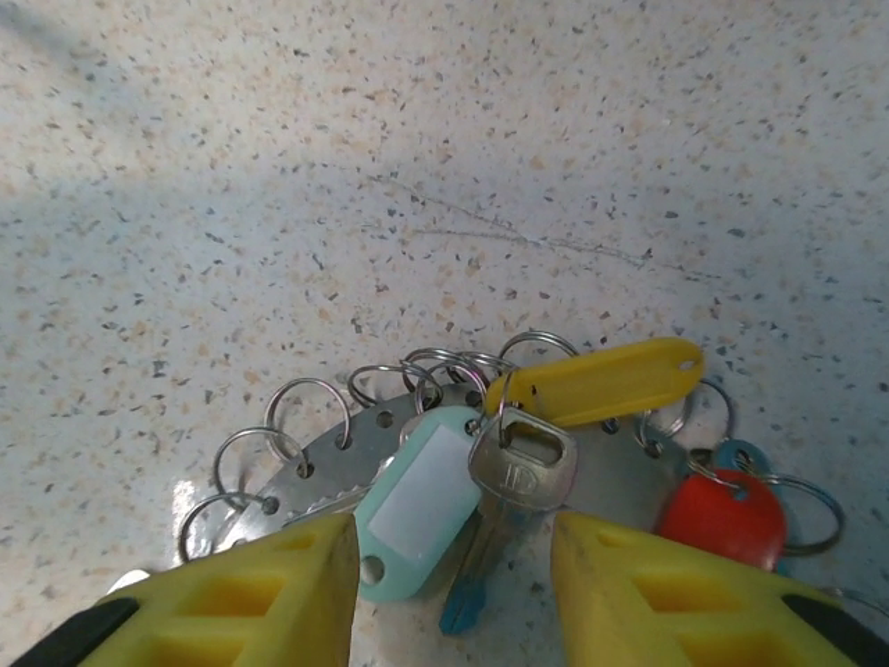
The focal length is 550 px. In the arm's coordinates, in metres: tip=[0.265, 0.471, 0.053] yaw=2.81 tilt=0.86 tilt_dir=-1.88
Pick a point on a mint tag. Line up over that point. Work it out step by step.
Mint tag: at (414, 506)
Where the gripper would land: (458, 548)
Error right in the image: about -0.010 m
Error up in the image: about 0.009 m
Image right, in the arm's axes = (cos(yaw), sin(yaw)) = (cos(2.81), sin(2.81)) = (-0.946, 0.326)
Image up, in the arm's axes = (-sin(yaw), cos(yaw)) = (-0.326, -0.946)
Move = error right * image right + error up * image up = -0.010 * (-0.946, 0.326) + 0.009 * (-0.326, -0.946) = (0.007, -0.012) m
Goal = tip + move = (0.265, 0.471) + (0.007, -0.012) = (0.272, 0.459) m
Length of the move = sqrt(0.007^2 + (-0.012)^2) = 0.014 m
Lined up to begin with (within 0.02 m)? 0.014 < 0.02, so yes
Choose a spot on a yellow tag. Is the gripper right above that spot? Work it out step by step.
Yellow tag: at (597, 382)
Where the gripper would land: (458, 548)
Error right in the image: about 0.032 m
Error up in the image: about 0.034 m
Image right, in the arm's axes = (cos(yaw), sin(yaw)) = (cos(2.81), sin(2.81)) = (-0.946, 0.326)
Image up, in the arm's axes = (-sin(yaw), cos(yaw)) = (-0.326, -0.946)
Move = error right * image right + error up * image up = 0.032 * (-0.946, 0.326) + 0.034 * (-0.326, -0.946) = (-0.041, -0.022) m
Goal = tip + move = (0.265, 0.471) + (-0.041, -0.022) = (0.224, 0.449) m
Length of the move = sqrt((-0.041)^2 + (-0.022)^2) = 0.047 m
Lined up (within 0.02 m)? 0.047 >= 0.02, so no
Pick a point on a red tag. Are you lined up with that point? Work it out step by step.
Red tag: at (723, 514)
Where the gripper would land: (458, 548)
Error right in the image: about 0.056 m
Error up in the image: about 0.007 m
Image right, in the arm's axes = (cos(yaw), sin(yaw)) = (cos(2.81), sin(2.81)) = (-0.946, 0.326)
Image up, in the arm's axes = (-sin(yaw), cos(yaw)) = (-0.326, -0.946)
Move = error right * image right + error up * image up = 0.056 * (-0.946, 0.326) + 0.007 * (-0.326, -0.946) = (-0.055, 0.012) m
Goal = tip + move = (0.265, 0.471) + (-0.055, 0.012) = (0.210, 0.483) m
Length of the move = sqrt((-0.055)^2 + 0.012^2) = 0.056 m
Lined up (within 0.02 m)? 0.056 >= 0.02, so no
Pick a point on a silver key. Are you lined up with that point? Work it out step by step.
Silver key: at (521, 466)
Where the gripper would land: (458, 548)
Error right in the image: about 0.015 m
Error up in the image: about 0.018 m
Image right, in the arm's axes = (cos(yaw), sin(yaw)) = (cos(2.81), sin(2.81)) = (-0.946, 0.326)
Image up, in the arm's axes = (-sin(yaw), cos(yaw)) = (-0.326, -0.946)
Move = error right * image right + error up * image up = 0.015 * (-0.946, 0.326) + 0.018 * (-0.326, -0.946) = (-0.020, -0.012) m
Goal = tip + move = (0.265, 0.471) + (-0.020, -0.012) = (0.245, 0.459) m
Length of the move = sqrt((-0.020)^2 + (-0.012)^2) = 0.023 m
Lined up (within 0.02 m)? 0.023 >= 0.02, so no
